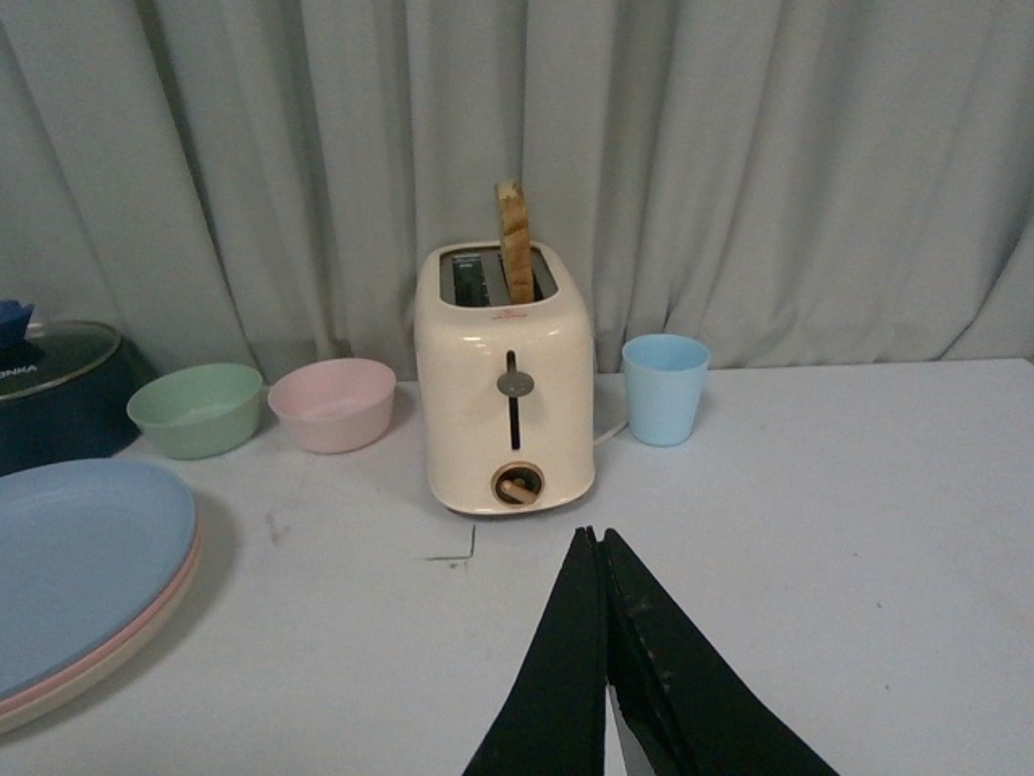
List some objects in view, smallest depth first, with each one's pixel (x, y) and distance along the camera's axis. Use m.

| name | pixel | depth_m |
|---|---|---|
| cream toaster | [506, 388] | 0.417 |
| blue plate | [88, 547] | 0.476 |
| bread slice | [514, 235] | 0.484 |
| dark blue pot | [65, 390] | 0.544 |
| light blue cup | [640, 346] | 0.602 |
| green bowl | [209, 409] | 0.650 |
| pink bowl | [336, 404] | 0.653 |

